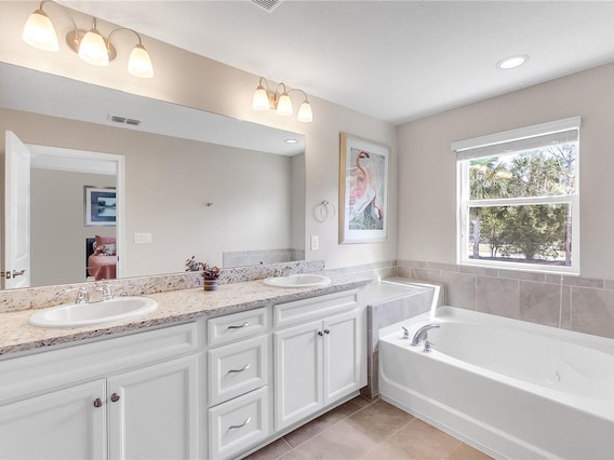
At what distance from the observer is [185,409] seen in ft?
4.68

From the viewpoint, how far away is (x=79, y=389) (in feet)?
3.89

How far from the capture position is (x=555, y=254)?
7.61 ft

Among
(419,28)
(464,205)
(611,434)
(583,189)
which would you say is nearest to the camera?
(611,434)

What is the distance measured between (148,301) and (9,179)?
82cm

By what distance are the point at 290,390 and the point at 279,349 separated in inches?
10.7

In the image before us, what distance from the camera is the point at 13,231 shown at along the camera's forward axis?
4.87ft

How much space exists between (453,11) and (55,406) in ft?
7.92

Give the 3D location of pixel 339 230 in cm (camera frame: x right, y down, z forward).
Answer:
(30, 1, 279)

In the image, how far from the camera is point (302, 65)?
210 cm

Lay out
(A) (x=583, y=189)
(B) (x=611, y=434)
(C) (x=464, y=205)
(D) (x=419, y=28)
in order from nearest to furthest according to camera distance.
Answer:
(B) (x=611, y=434), (D) (x=419, y=28), (A) (x=583, y=189), (C) (x=464, y=205)

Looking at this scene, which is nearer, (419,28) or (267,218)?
(419,28)

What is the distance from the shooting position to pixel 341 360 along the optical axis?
6.78 ft

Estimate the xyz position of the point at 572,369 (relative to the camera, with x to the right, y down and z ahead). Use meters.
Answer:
(1.83, 0.96, 2.06)

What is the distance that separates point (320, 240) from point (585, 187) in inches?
77.1

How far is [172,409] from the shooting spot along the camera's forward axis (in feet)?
4.56

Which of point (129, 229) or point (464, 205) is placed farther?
point (464, 205)

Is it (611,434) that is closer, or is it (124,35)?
(611,434)

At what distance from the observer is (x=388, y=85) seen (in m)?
2.39

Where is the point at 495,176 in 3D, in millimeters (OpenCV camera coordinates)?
(1647, -466, 2644)

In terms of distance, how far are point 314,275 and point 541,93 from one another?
221cm

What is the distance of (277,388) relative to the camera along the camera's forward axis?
1738mm

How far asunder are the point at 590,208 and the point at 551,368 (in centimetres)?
117
